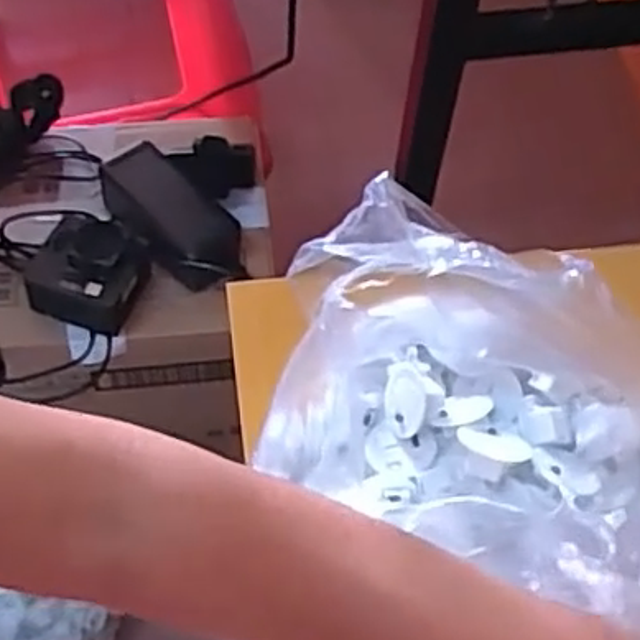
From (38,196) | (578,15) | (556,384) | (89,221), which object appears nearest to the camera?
(556,384)

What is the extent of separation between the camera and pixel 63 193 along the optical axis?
2.808 feet

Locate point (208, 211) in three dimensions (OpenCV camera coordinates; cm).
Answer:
(-9.5, -9.3, 82.0)

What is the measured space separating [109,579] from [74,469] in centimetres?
4.8

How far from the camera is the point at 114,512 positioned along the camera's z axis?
33.6 centimetres

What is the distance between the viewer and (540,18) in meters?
0.688

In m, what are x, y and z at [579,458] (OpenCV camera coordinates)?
(0.120, 0.063, 0.461)

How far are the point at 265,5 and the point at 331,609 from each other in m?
1.286

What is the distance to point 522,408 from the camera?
1.568ft

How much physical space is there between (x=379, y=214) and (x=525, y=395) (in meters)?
0.149

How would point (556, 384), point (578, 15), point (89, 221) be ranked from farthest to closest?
point (89, 221) → point (578, 15) → point (556, 384)

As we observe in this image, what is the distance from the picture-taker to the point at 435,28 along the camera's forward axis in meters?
0.686

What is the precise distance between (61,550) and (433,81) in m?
0.498

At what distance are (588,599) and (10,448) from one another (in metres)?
0.208

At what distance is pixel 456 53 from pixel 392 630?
1.541 feet

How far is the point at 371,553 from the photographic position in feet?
1.167

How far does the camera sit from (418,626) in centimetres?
35.3

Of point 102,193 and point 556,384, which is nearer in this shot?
point 556,384

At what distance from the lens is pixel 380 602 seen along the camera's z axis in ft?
1.157

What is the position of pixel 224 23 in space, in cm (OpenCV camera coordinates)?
(-14.5, -44.8, 143.1)

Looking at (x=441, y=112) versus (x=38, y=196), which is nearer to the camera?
(x=441, y=112)

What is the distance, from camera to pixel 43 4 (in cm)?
144.9

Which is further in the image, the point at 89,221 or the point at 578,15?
the point at 89,221
